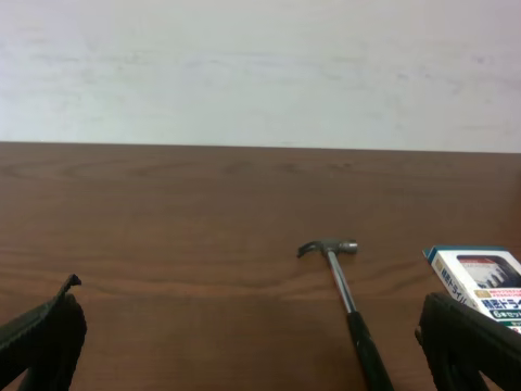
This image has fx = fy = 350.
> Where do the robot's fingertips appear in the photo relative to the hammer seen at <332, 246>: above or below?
Below.
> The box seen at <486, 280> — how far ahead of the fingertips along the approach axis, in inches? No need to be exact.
7 in.
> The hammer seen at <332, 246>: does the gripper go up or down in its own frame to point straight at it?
Down.
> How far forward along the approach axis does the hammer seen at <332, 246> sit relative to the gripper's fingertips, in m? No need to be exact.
0.25 m.
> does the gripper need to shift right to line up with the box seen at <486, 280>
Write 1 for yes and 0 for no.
1
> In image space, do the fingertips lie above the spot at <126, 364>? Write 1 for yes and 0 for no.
1.
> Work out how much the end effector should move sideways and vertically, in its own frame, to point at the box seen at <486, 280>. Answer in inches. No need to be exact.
Right 9 in and down 5 in.
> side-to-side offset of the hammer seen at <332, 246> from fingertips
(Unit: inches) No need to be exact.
Right 3 in.
